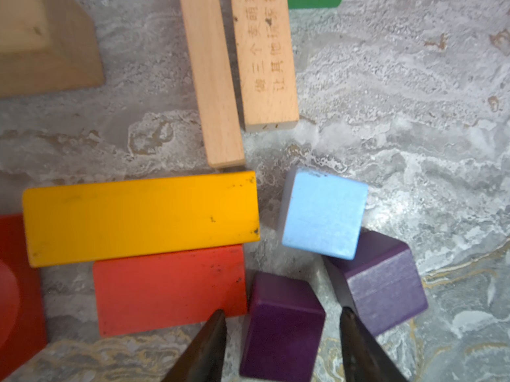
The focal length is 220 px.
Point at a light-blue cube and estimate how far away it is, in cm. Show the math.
Position in the image: (322, 208)
Edges: (312, 251), (329, 174)
Span in pixels = sqrt((329 - 312)**2 + (251 - 174)**2) = 79 px
True span ~ 2.9 cm
Distance from the camera = focal length * true span / span in pixels = 220 * 2.9 / 79 = 8.1 cm
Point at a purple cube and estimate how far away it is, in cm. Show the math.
Position in the image: (287, 314)
Edges: (248, 323), (321, 335)
Span in pixels = sqrt((321 - 248)**2 + (335 - 323)**2) = 74 px
True span ~ 2.9 cm
Distance from the camera = focal length * true span / span in pixels = 220 * 2.9 / 74 = 8.6 cm
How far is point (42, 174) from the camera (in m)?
0.099
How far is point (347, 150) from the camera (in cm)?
11.8
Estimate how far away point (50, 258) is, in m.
0.087
